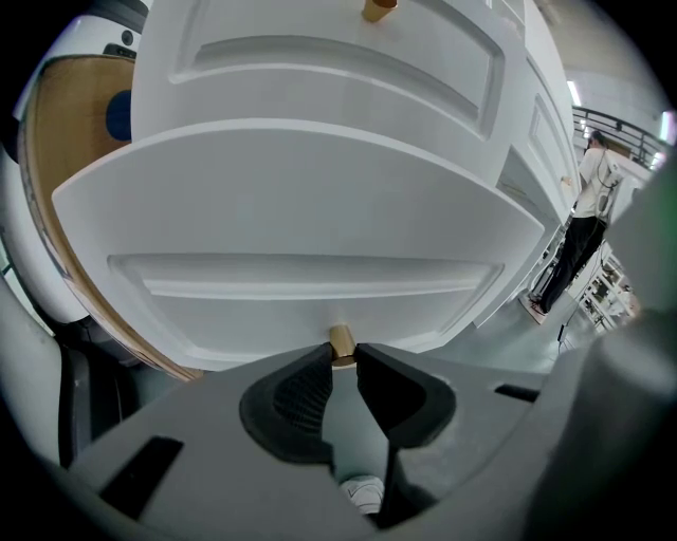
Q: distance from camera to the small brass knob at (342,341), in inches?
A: Around 4.2 inches.
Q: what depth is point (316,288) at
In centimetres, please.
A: Around 10.1 centimetres.
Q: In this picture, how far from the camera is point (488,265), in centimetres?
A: Around 11.7 centimetres.
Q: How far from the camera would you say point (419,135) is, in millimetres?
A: Around 103 millimetres.
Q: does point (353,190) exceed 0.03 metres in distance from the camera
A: Yes.
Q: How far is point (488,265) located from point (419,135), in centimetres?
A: Around 13.1 centimetres.
